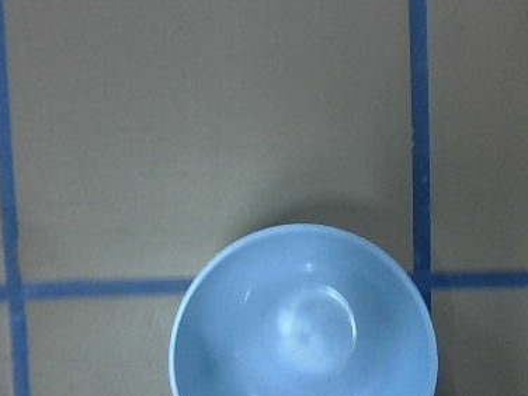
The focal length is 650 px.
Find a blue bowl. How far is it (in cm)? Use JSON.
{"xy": [305, 354], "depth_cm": 33.4}
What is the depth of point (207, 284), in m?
0.306
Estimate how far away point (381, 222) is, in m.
0.334
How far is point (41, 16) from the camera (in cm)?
32.9
